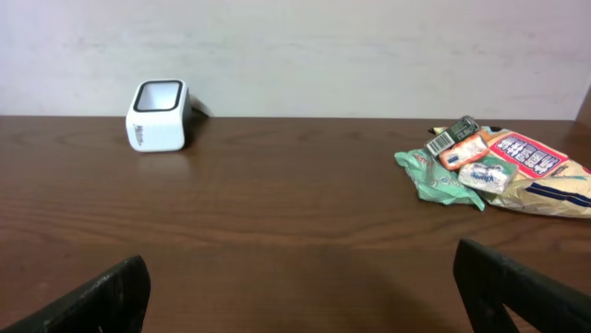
end effector lateral offset to the packet at (440, 189): 17.8 cm to the right.
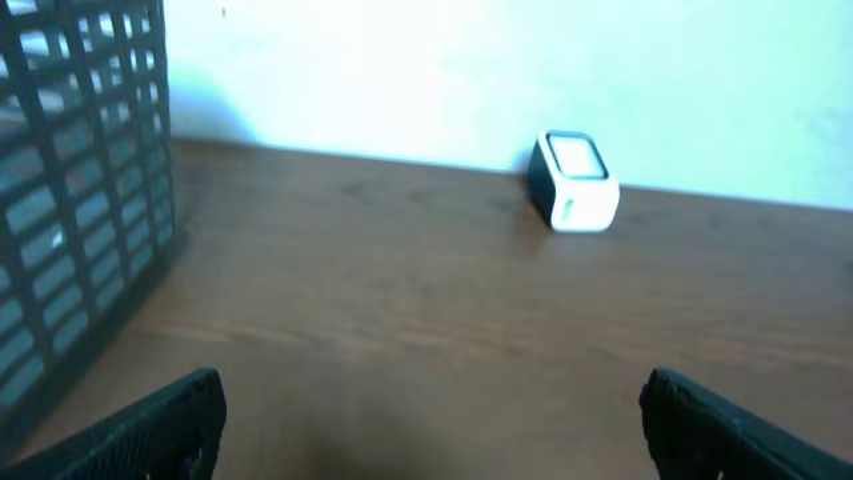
end effector lateral offset to the grey basket at (87, 199): 20.1 cm to the left.
